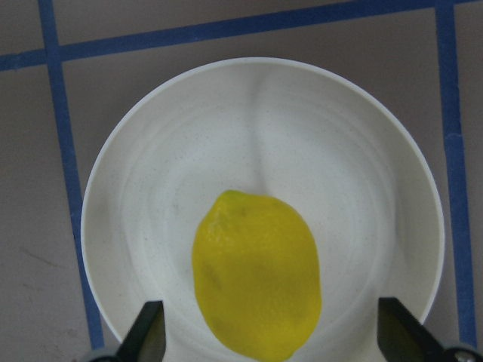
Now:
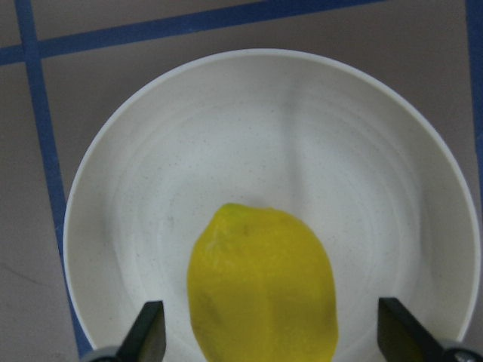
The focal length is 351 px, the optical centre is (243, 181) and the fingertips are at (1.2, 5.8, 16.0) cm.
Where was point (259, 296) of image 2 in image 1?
[255, 267]
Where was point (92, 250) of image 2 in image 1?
[105, 234]
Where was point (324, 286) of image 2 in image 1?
[309, 260]
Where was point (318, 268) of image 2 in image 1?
[304, 245]
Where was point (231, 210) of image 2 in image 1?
[230, 195]
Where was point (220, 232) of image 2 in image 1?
[221, 213]
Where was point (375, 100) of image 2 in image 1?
[356, 103]
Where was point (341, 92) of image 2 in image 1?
[327, 96]
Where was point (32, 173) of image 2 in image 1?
[51, 165]
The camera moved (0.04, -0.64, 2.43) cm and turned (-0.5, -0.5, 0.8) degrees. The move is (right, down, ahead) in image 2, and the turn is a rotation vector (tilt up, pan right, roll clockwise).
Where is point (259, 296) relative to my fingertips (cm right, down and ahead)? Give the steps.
In image 1: (255, 267)
Lens distortion: small
Without the rotation = (255, 267) rotated by (0.5, 0.5, -0.8) degrees = (259, 264)
Disparity in y = 264 - 296 = -32 px
Pixels from centre = 264 - 181 = 83 px
Depth = (focal length * move down - pixels from centre * move ahead) / disparity = (351 * (-0.64) - 83 * 2.43) / (-32) = (-224.64 - 201.69) / (-32) = -426.33 / (-32) = 13.3 cm
Right of the camera = (x - centre x) * depth / focal length = (259 - 243) * 13.3 / 351 = 0.6 cm
Down from the camera = (y - centre y) * depth / focal length = (296 - 181) * 13.3 / 351 = 4.4 cm
Offset = (right, down, depth) - fingertips = (0.6, 4.4, 13.3) - (1.2, 5.8, 16.0) = (-0.6, -1.4, -2.7) cm
Between the fingers? maybe
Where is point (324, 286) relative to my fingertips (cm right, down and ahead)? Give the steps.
In image 1: (309, 260)
Lens distortion: small
Without the rotation = (309, 260) rotated by (0.5, 0.5, -0.8) degrees = (313, 256)
Disparity in y = 256 - 286 = -30 px
Pixels from centre = 256 - 181 = 75 px
Depth = (focal length * move down - pixels from centre * move ahead) / disparity = (351 * (-0.64) - 75 * 2.43) / (-30) = (-224.64 - 182.25) / (-30) = -406.89 / (-30) = 13.6 cm
Right of the camera = (x - centre x) * depth / focal length = (324 - 243) * 13.6 / 351 = 3.1 cm
Down from the camera = (y - centre y) * depth / focal length = (286 - 181) * 13.6 / 351 = 4.1 cm
Offset = (right, down, depth) - fingertips = (3.1, 4.1, 13.6) - (1.2, 5.8, 16.0) = (1.9, -1.7, -2.4) cm
Between the fingers? no
